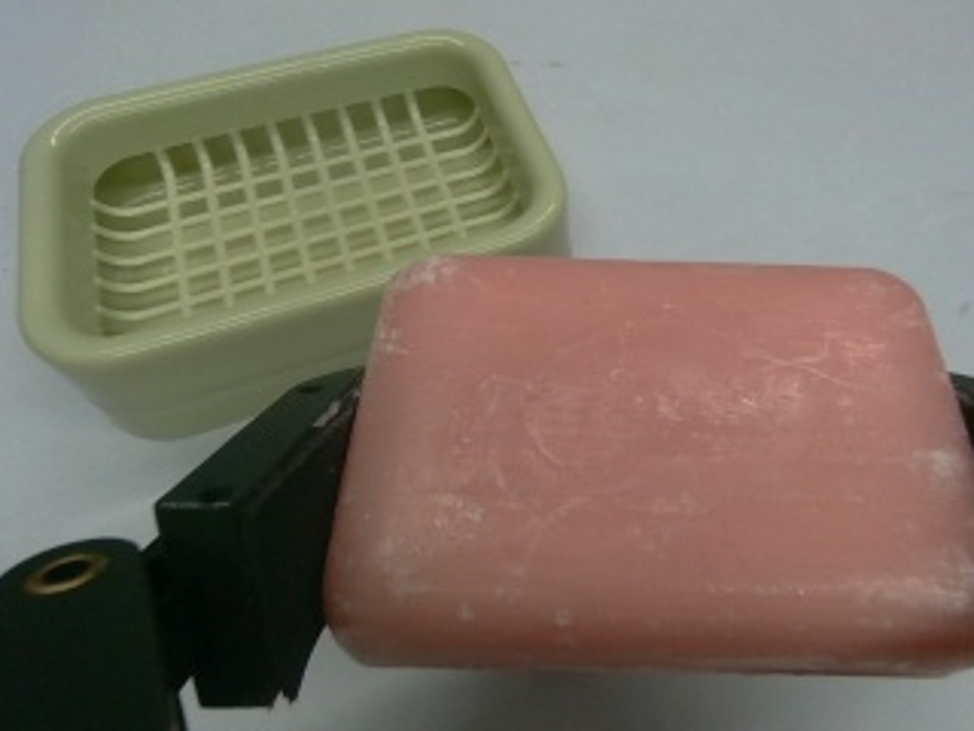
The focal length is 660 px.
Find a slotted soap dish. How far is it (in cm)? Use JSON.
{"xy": [238, 193], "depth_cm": 17.6}
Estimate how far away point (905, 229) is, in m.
0.20
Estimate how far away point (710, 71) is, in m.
0.23
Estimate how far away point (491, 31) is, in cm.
23.7
